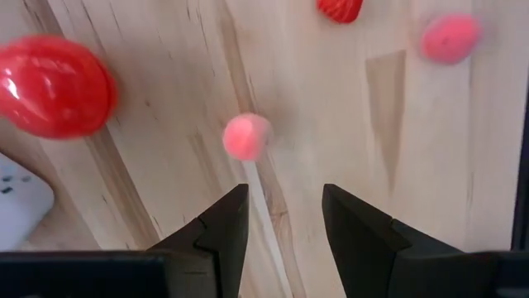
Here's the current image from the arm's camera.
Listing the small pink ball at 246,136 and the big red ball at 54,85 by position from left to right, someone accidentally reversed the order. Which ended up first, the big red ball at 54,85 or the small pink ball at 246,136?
the small pink ball
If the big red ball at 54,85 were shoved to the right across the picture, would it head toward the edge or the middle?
the middle
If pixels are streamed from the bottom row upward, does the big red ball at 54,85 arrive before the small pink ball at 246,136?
no
